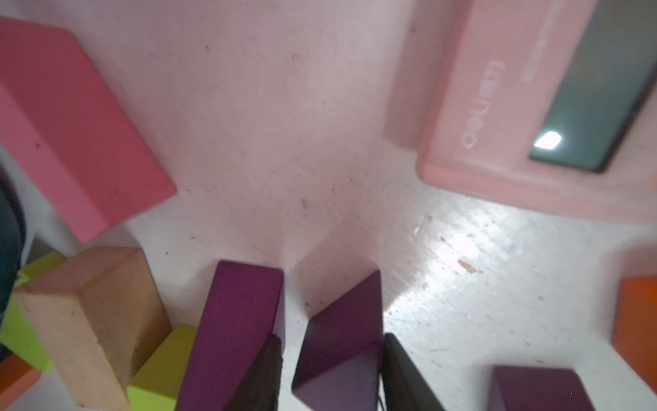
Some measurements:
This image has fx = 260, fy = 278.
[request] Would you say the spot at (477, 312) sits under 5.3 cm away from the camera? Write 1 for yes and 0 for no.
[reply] 0
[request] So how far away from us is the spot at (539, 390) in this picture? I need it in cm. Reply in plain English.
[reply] Roughly 10 cm from the viewpoint.
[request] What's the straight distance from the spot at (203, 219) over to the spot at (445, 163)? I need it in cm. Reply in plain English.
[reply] About 9 cm, straight-line.
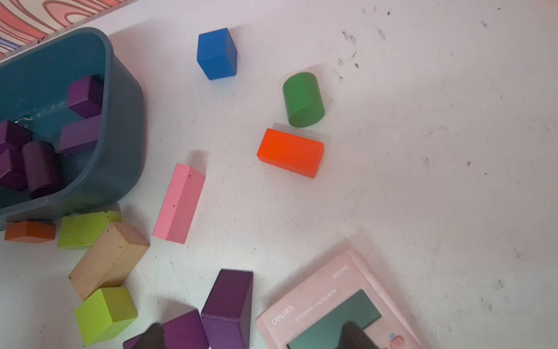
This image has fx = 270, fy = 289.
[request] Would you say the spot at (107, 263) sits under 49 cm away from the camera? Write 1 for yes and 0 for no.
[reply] 1
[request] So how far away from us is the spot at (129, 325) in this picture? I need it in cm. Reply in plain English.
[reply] Roughly 22 cm from the viewpoint.
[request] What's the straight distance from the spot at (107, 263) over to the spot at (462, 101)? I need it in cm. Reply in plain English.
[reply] About 31 cm, straight-line.
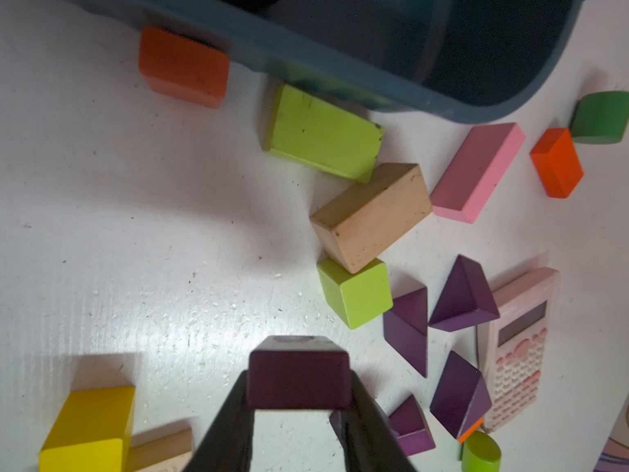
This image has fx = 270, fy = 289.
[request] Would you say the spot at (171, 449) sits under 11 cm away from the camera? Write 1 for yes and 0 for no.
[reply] 0
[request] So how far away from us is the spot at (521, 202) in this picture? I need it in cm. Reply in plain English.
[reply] Roughly 23 cm from the viewpoint.
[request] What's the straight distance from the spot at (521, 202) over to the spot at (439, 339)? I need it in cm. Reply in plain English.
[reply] About 12 cm, straight-line.
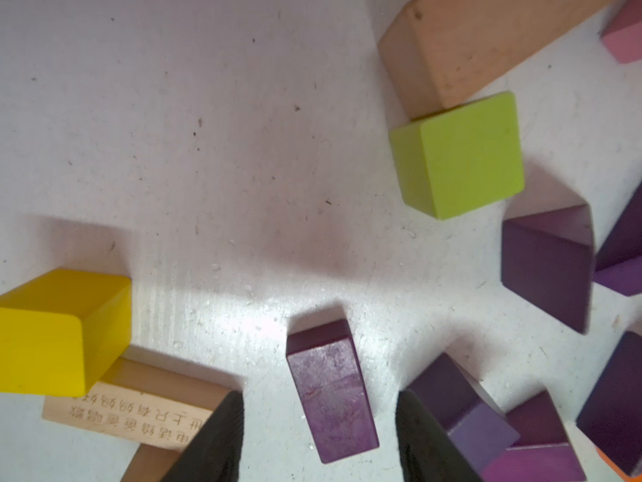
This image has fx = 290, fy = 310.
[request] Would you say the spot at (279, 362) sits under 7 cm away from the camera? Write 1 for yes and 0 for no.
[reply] 0
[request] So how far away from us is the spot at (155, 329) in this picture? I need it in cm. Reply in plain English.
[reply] Roughly 12 cm from the viewpoint.
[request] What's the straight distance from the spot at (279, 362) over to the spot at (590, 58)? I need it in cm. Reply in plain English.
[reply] About 17 cm, straight-line.
